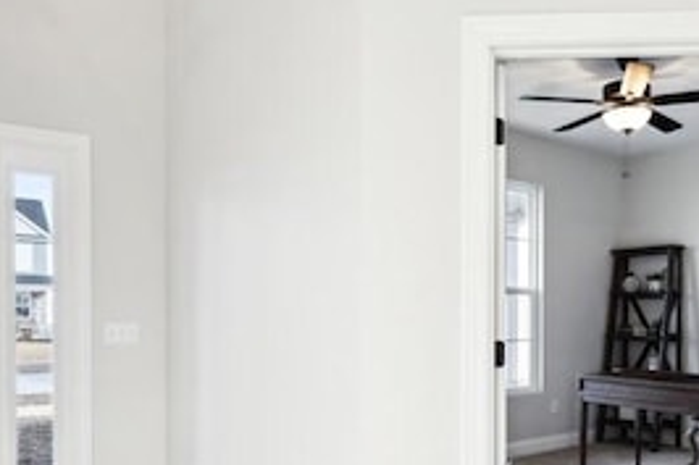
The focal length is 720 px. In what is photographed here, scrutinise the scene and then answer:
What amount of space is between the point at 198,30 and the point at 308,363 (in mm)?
1981

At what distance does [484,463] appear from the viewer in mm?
2046

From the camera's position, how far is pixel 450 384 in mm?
2106

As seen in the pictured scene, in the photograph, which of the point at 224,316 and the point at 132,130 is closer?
the point at 224,316

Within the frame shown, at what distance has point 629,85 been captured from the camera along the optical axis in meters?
3.77

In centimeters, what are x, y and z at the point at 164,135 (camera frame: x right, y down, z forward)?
(-92, -49, 429)

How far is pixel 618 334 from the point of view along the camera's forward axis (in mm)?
6049

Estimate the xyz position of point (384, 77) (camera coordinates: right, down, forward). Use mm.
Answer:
(129, -449, 2244)

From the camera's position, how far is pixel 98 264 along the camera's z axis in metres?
4.08

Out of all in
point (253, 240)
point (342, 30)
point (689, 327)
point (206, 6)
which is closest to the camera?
point (342, 30)

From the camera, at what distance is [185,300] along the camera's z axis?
12.8 feet

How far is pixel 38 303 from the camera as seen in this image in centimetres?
402

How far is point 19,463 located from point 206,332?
1192mm

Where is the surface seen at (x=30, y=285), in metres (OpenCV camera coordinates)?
(-1.49, 0.29, 4.01)

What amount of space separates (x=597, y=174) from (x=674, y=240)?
91 cm

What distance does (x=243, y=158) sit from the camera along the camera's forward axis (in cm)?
324

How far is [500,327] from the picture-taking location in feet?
7.22

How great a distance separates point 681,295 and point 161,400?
13.7 ft

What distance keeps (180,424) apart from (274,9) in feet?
6.97

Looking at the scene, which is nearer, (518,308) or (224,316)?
(224,316)

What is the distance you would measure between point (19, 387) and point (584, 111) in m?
3.93

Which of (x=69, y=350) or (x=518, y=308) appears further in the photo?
(x=518, y=308)

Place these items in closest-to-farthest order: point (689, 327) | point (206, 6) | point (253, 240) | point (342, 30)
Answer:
point (342, 30)
point (253, 240)
point (206, 6)
point (689, 327)
